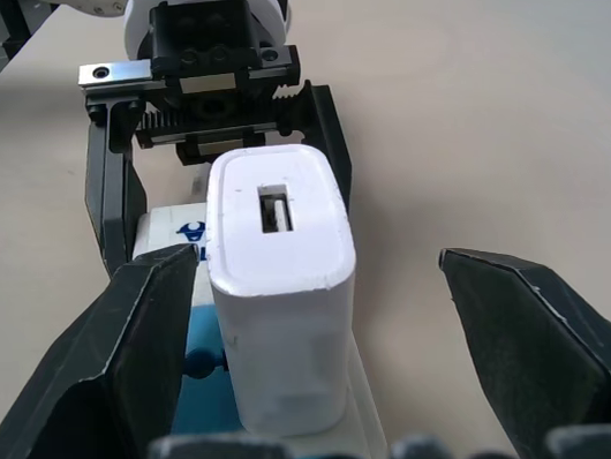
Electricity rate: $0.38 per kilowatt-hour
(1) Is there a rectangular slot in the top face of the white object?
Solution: Yes, there is.
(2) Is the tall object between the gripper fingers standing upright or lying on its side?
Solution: It is standing upright.
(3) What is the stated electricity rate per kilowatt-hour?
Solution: The stated electricity rate is $0.38 per kilowatt-hour.
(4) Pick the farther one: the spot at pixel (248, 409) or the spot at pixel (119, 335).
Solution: the spot at pixel (248, 409)
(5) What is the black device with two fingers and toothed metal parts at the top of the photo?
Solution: It is a robotic gripper.
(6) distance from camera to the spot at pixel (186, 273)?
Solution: about 10.2cm
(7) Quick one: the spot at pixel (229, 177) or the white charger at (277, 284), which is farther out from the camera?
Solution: the spot at pixel (229, 177)
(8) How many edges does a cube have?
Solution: Twelve edges.
